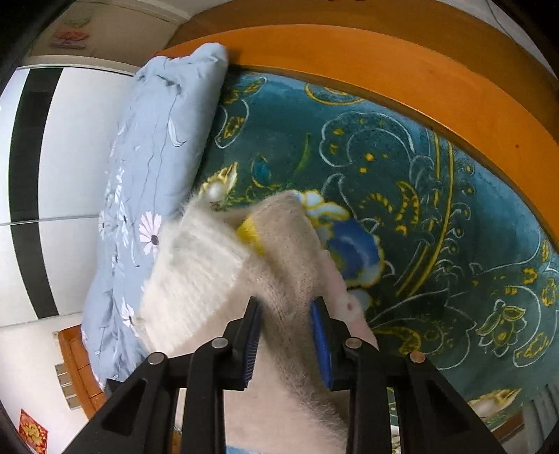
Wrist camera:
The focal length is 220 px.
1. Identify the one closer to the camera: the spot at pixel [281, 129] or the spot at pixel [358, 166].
The spot at pixel [358, 166]
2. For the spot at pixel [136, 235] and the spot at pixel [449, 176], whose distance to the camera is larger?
The spot at pixel [136, 235]
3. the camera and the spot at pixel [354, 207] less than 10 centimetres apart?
No
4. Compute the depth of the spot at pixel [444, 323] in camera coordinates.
Roughly 18.7 centimetres
